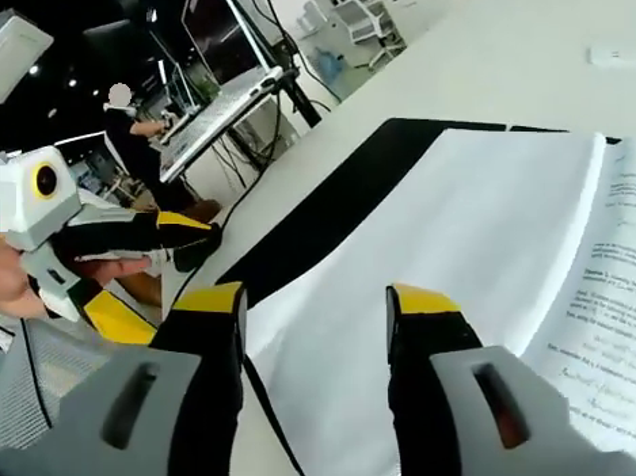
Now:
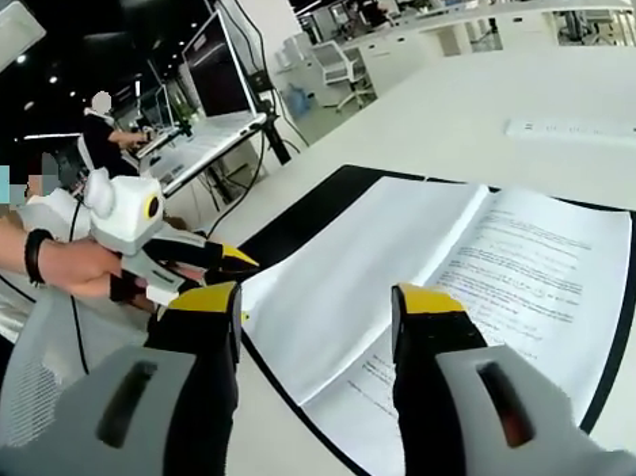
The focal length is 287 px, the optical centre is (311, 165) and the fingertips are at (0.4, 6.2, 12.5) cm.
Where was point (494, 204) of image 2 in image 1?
[621, 163]
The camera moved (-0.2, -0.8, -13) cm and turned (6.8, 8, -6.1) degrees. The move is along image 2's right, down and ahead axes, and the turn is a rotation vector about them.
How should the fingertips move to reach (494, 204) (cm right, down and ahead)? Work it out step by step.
In image 1: (621, 163)
Lens distortion: too large to triangulate
Depth by eye ≈ 26.1 cm
Right of the camera ≈ 19.7 cm
Down from the camera ≈ 4.1 cm
From the fingertips = (right, down, depth) - fingertips = (19.7, 4.1, 26.1) - (0.4, 6.2, 12.5) = (19.3, -2.1, 13.6) cm
If I closed now, would that point be between the fingertips? no
